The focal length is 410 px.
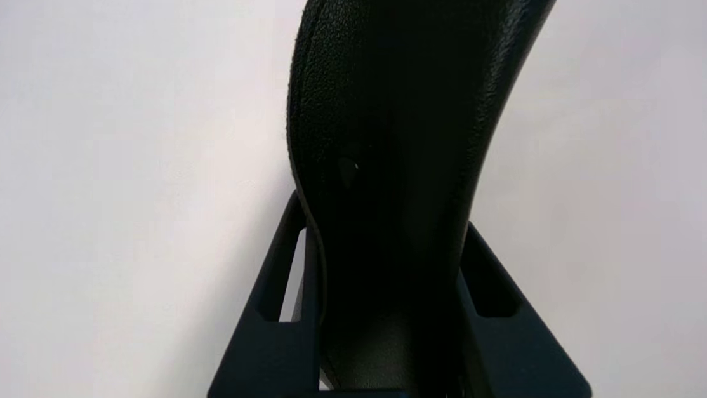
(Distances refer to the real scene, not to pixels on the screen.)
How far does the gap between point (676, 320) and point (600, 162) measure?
0.359ft

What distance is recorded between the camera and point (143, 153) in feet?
0.71

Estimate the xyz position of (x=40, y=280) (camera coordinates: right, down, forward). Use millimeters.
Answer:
(-172, 45, 217)

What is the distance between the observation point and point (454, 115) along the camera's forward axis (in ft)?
0.23

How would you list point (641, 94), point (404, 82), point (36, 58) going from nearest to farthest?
1. point (404, 82)
2. point (36, 58)
3. point (641, 94)

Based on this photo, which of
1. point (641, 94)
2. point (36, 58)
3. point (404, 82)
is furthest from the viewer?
point (641, 94)

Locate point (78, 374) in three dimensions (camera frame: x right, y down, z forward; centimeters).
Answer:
(-15.6, 10.0, 22.3)

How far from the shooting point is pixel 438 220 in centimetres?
7.6

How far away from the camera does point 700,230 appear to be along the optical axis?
24.5cm

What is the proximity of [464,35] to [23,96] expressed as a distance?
9.44 inches

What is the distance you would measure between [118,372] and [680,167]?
34.3 cm

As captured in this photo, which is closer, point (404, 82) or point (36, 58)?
point (404, 82)

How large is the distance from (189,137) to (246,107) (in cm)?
3.5

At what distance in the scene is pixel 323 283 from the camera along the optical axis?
0.275 feet

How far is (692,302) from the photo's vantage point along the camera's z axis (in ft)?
0.82

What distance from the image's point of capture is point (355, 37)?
68 millimetres

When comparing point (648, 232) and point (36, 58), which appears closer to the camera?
point (36, 58)

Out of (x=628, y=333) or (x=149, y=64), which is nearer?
(x=149, y=64)

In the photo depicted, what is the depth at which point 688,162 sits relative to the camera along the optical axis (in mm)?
240

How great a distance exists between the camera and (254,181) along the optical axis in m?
0.22

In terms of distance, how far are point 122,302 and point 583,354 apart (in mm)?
271

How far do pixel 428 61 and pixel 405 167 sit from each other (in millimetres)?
18

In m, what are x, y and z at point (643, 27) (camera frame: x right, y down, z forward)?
(0.160, -0.095, 0.231)
